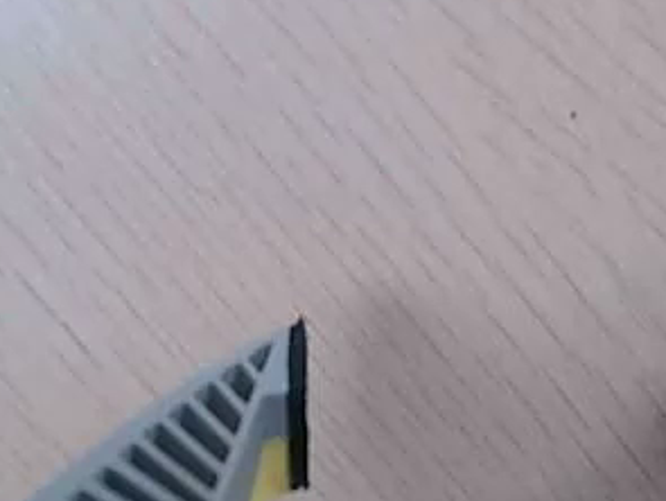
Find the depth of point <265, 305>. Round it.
5 inches
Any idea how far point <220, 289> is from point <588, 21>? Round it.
2 inches
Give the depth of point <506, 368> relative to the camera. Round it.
5 inches
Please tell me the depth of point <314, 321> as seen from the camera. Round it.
5 inches
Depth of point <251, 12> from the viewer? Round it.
5 inches
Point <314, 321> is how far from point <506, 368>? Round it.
1 inch
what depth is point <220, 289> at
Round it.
5 inches
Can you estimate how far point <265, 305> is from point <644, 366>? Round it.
2 inches
